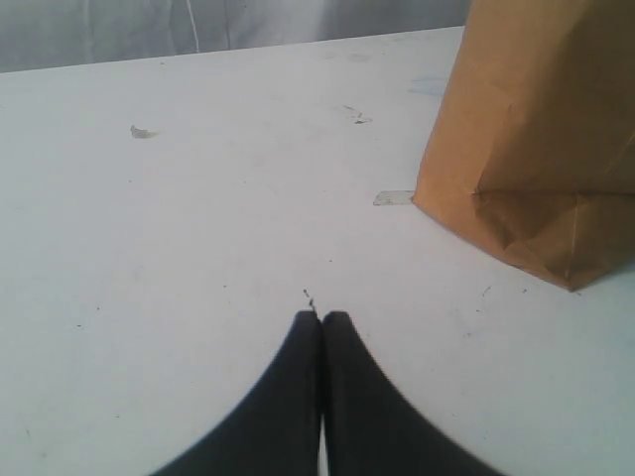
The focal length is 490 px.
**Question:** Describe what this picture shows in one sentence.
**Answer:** A brown paper-like bag stands at the right of a scuffed white surface, with the dark tip of a gripper at the bottom edge.

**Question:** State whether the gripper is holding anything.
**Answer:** The gripper isn't holding anything that can be seen.

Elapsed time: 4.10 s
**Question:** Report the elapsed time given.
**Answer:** The elapsed time is 4.10 s.

**Question:** How far into the scene is the point at column 142, row 132, counting from the camera?
**Answer:** ~19.9 in.

**Question:** Can you tell me whether the spot at pixel column 143, row 222 or the spot at pixel column 462, row 63 is closer to the camera?
**Answer:** The spot at pixel column 462, row 63.

